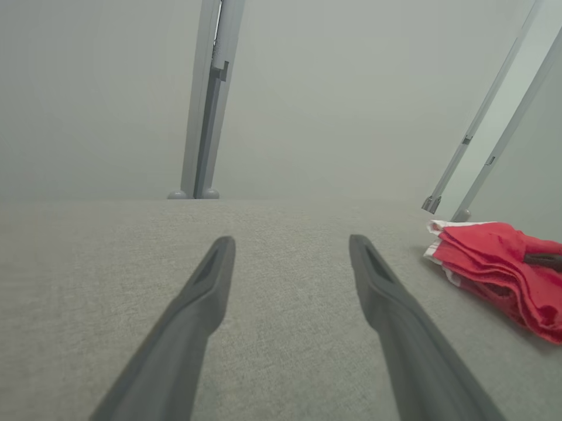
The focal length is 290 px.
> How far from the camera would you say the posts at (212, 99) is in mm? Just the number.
574
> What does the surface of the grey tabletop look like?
It has a fine, speckled texture.
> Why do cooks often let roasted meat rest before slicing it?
Resting helps the meat hold on to more of its juices when it is cut.
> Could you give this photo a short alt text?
Two dark gripper fingers reach over a grey surface, with folded red fabric off to the right and pale panels behind.
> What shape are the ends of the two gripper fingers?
Narrow with rounded tips
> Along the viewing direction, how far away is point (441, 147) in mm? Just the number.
1078
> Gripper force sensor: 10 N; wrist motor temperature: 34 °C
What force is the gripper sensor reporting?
10 N
